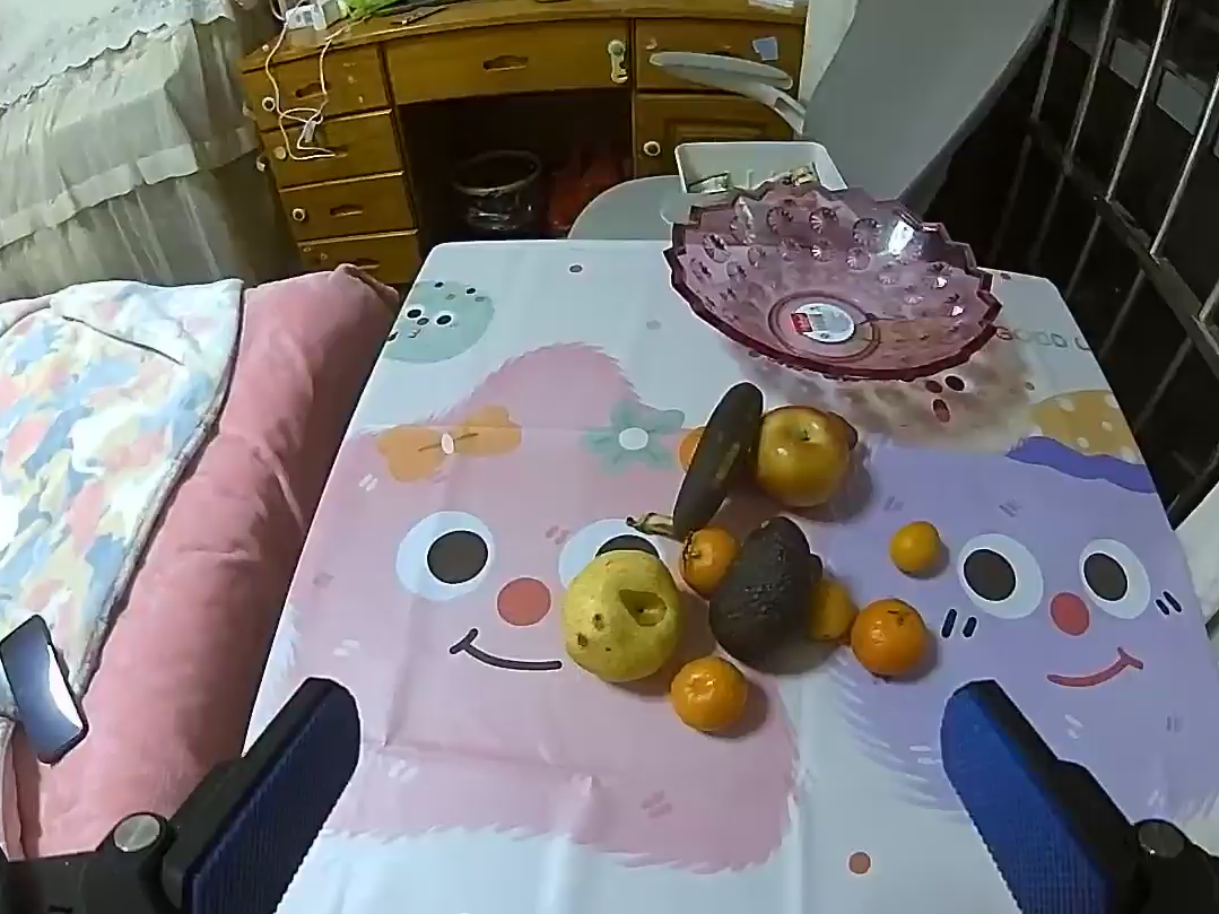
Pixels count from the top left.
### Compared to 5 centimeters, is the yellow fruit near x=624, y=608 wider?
Yes

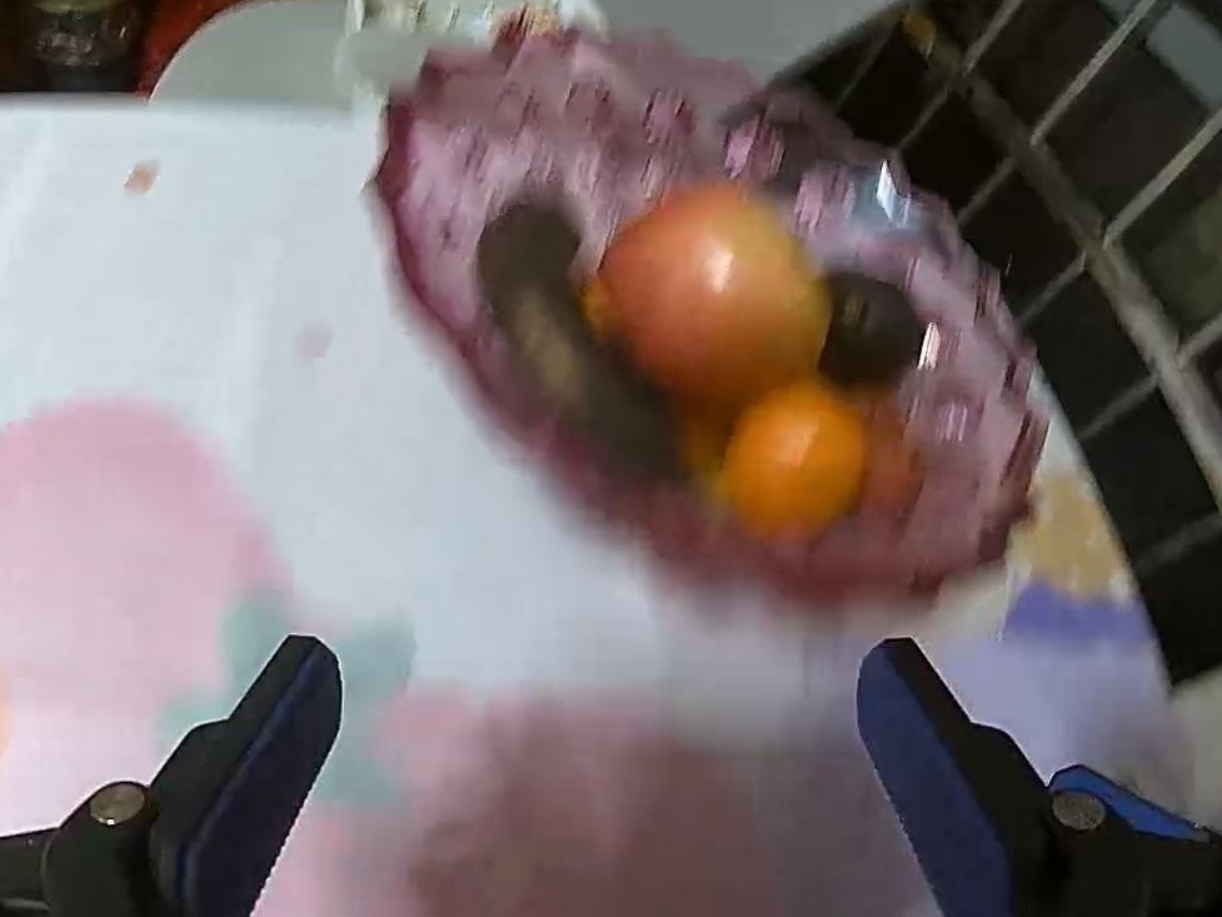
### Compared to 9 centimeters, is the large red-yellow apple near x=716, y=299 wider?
No

